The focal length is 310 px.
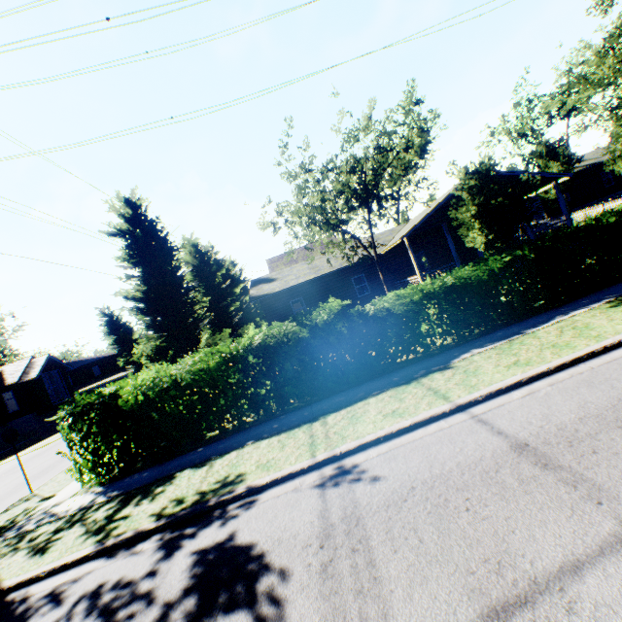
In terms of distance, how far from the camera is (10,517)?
8.73m

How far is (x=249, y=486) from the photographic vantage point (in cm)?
541

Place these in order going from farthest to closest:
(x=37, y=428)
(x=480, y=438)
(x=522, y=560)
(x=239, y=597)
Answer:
(x=37, y=428) → (x=480, y=438) → (x=239, y=597) → (x=522, y=560)

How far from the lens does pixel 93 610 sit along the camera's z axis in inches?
157

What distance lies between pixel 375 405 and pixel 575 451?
366 cm

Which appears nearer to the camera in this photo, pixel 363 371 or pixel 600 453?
pixel 600 453

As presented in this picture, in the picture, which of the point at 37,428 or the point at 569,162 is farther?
the point at 37,428

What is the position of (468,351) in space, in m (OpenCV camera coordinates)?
(4.11, 1.05, 8.09)

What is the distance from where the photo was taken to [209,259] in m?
23.6

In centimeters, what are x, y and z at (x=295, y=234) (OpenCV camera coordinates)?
(-68, -345, 1408)

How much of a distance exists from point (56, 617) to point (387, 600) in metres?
4.54

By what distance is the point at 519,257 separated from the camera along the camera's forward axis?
32.8ft

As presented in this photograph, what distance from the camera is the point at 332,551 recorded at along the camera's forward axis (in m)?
3.49

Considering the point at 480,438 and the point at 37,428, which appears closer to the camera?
the point at 480,438

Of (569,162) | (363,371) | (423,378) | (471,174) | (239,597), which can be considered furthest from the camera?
(569,162)

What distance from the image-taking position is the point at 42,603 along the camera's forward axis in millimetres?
4559

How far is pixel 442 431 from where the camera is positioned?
199 inches

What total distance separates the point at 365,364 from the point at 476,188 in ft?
33.7

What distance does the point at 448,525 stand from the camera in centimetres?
326

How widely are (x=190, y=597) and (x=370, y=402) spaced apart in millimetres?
4619

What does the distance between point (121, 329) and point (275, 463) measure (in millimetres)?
53857

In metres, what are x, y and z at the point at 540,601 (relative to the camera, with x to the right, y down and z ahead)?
(1.71, 2.16, 2.31)

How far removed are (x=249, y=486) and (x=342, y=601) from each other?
2.90 metres
